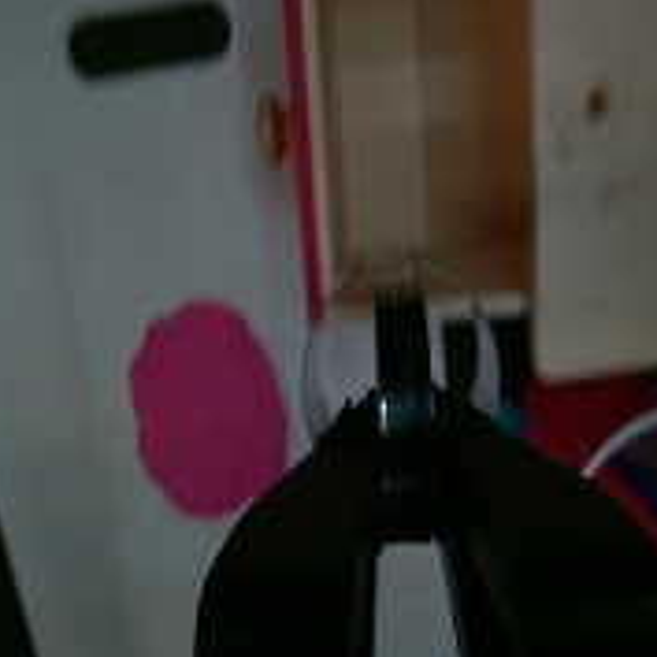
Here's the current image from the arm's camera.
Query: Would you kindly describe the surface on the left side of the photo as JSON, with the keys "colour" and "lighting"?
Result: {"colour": "pale grey or white", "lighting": "dim"}
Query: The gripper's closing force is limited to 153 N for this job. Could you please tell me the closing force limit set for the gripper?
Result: 153 N
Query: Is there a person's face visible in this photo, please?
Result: No, there isn't.
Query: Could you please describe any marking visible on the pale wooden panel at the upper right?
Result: It has a small, dark brown knot in the wood.
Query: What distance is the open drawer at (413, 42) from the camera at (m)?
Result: 0.290m
